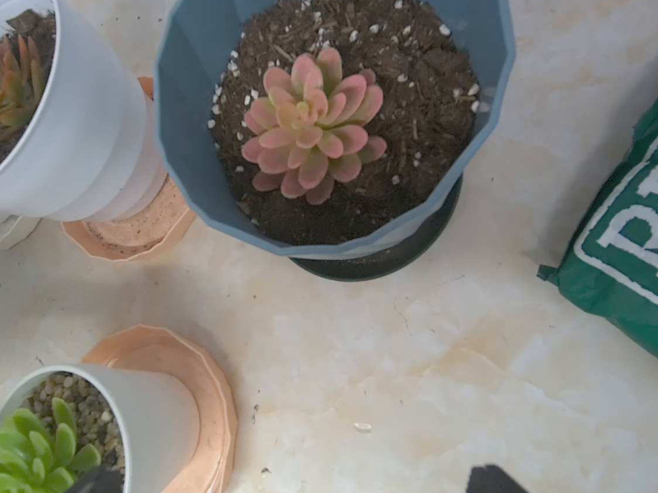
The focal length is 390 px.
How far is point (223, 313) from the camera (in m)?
0.276
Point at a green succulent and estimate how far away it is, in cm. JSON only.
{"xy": [33, 464], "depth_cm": 17.5}
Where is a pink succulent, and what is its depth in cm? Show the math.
Position in the image: (313, 145)
Edges: (244, 156), (382, 100)
Apparent size = √((382 − 244)² + (156 − 100)²) = 149 px
Physical size ≈ 6.3 cm
Depth = focal length × physical size ÷ apparent size = 390 × 6.3 ÷ 149 = 16.5 cm
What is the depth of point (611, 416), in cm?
20.4
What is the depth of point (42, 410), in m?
0.204
